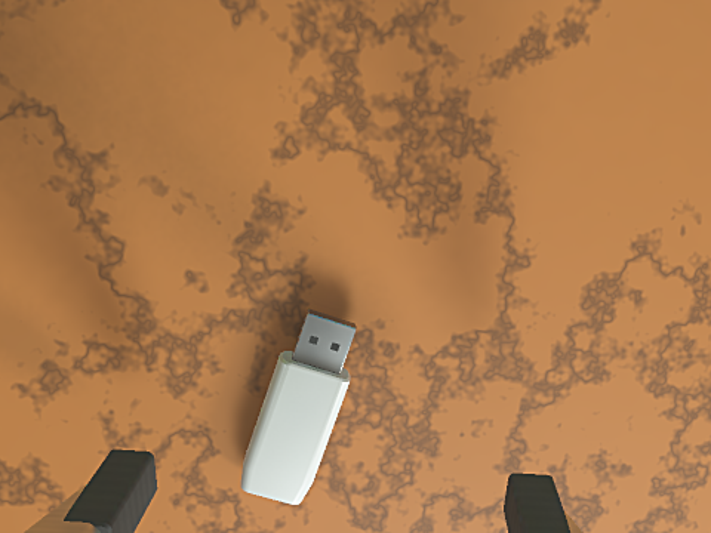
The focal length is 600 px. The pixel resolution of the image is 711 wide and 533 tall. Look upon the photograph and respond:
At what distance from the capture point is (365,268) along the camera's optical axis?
0.145 meters

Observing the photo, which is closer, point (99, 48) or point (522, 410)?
point (99, 48)

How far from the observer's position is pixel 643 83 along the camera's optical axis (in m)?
0.138

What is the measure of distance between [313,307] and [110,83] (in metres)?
0.067

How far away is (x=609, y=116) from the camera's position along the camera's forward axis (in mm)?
140

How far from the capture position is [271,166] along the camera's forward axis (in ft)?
0.456

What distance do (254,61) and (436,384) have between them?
3.47 inches

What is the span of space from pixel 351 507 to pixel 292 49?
114 millimetres

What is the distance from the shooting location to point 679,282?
148mm

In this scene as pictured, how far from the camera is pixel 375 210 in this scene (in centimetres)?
14.2

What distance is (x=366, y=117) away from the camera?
0.138m

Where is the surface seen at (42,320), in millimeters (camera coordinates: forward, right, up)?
(144, -73, -13)

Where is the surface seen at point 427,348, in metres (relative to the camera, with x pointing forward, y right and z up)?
(0.149, 0.018, -0.020)

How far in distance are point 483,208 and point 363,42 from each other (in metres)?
0.047

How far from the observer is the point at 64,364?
0.480ft

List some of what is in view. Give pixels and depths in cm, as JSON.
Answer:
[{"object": "plug", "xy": [299, 410], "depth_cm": 14.2}]
